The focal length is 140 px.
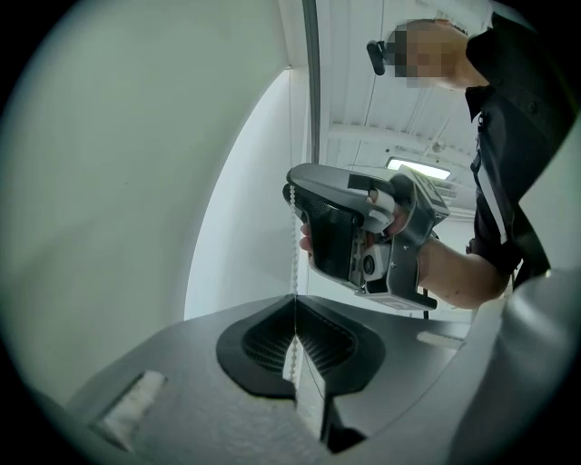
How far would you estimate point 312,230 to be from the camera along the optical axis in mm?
156

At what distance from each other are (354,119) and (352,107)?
0.507 feet

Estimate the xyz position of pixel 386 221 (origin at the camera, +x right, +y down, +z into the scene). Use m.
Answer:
(0.093, -0.008, 0.118)

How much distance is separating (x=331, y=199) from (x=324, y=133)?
1702 mm

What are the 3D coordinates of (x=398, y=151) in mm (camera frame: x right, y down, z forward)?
(1543, -1136, 1524)

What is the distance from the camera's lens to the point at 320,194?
5.17 inches

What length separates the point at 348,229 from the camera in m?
0.150

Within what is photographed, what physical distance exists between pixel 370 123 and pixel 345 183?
1959 mm

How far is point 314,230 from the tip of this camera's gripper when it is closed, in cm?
7.2

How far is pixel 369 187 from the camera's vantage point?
0.116 meters

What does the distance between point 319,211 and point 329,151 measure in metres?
2.073

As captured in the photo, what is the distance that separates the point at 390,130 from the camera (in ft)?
4.218

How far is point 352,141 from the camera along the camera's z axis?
1589 millimetres

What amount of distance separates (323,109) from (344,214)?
5.157 feet

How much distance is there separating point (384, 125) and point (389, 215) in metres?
2.021

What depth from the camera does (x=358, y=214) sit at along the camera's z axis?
0.132m

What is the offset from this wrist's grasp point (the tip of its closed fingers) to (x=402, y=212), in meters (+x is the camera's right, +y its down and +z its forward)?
(0.099, -0.070, 0.000)

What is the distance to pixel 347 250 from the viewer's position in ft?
0.487

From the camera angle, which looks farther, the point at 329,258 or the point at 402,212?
the point at 329,258

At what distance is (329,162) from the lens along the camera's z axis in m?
2.005

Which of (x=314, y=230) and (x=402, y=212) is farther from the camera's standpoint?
(x=314, y=230)

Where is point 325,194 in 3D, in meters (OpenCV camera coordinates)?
(0.033, -0.034, 0.129)
